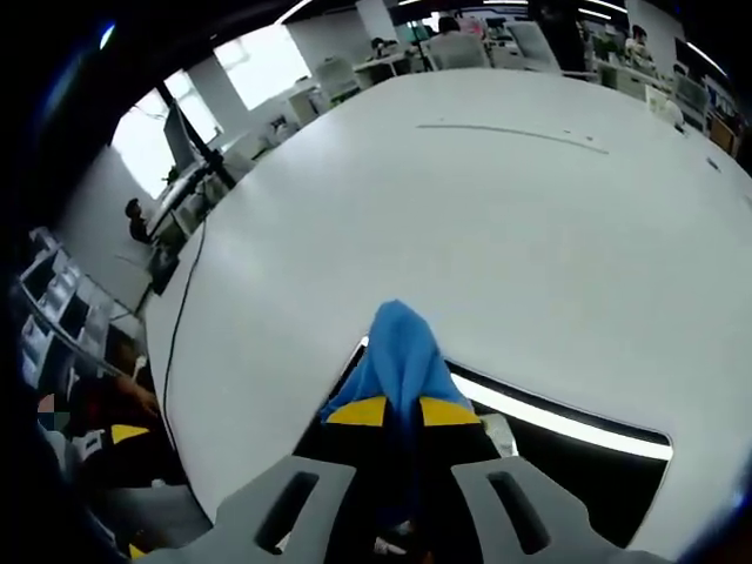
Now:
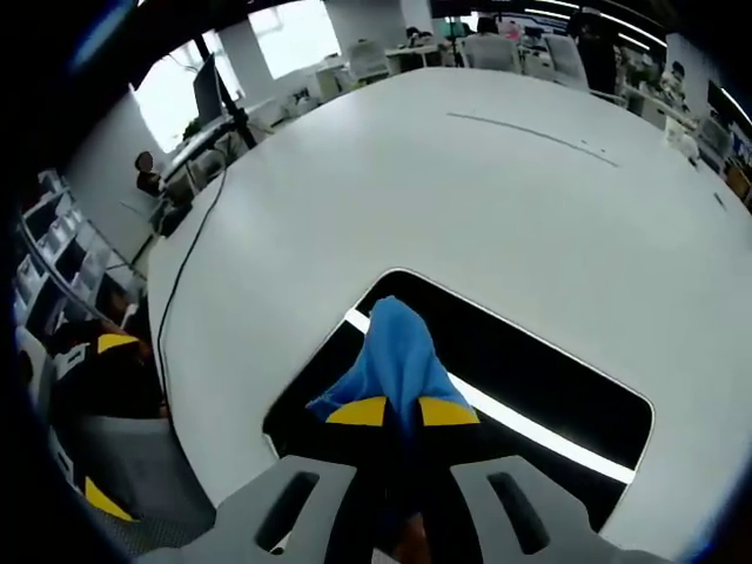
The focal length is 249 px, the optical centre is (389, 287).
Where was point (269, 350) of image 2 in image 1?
[270, 414]
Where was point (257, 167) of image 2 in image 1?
[238, 209]
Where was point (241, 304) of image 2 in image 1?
[237, 366]
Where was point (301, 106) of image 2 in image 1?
[280, 134]
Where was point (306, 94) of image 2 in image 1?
[283, 121]
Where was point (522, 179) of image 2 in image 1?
[510, 187]
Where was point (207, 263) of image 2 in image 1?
[200, 320]
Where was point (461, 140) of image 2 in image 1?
[439, 153]
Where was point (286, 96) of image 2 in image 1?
[263, 126]
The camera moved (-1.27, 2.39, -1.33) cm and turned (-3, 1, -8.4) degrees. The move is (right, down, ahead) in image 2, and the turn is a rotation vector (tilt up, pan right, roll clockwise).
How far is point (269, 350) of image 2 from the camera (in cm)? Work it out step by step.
Same point in image 1: (270, 414)
Lens distortion: too large to triangulate
Depth by eye ≈ 16.6 cm
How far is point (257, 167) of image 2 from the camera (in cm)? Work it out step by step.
Same point in image 1: (238, 209)
Lens distortion: too large to triangulate
Depth by eye ≈ 38.6 cm
